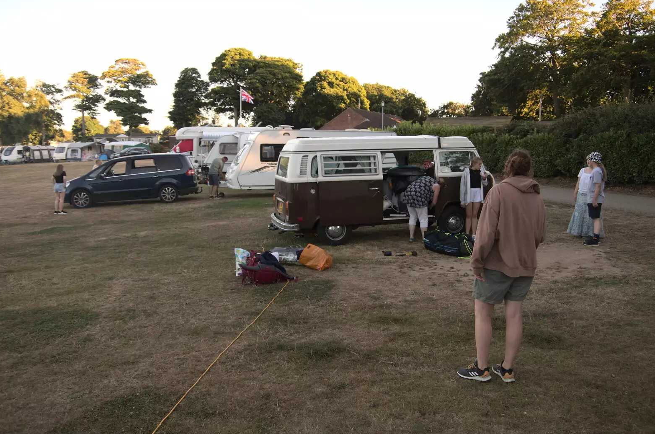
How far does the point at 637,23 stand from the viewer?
3155cm

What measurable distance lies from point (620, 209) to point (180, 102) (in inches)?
2367

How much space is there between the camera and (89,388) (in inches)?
156

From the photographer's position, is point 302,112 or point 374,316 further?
point 302,112

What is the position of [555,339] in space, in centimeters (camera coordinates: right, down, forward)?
(225, 120, 474)

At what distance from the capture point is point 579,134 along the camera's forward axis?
1901 centimetres

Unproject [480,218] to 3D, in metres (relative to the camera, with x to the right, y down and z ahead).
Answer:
(1.20, 0.01, 3.74)

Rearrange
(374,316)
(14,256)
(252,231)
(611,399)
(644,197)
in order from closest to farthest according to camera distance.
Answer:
(611,399) < (374,316) < (14,256) < (252,231) < (644,197)

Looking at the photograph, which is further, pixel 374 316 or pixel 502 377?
pixel 374 316

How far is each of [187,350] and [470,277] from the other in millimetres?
4167

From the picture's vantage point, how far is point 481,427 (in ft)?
10.9

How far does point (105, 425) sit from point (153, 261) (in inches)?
201

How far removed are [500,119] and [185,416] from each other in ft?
133

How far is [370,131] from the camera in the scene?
22.4 meters

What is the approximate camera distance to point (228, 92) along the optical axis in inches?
2410

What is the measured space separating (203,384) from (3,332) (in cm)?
273

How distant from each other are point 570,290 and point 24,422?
6117mm

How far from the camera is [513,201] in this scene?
12.0 feet

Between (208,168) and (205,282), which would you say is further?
(208,168)

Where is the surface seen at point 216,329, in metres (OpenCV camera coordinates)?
(-1.19, 1.21, 5.17)

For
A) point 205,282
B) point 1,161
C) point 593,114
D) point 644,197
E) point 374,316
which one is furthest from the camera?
point 1,161

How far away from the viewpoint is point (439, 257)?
8.35m

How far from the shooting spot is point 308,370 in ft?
13.8
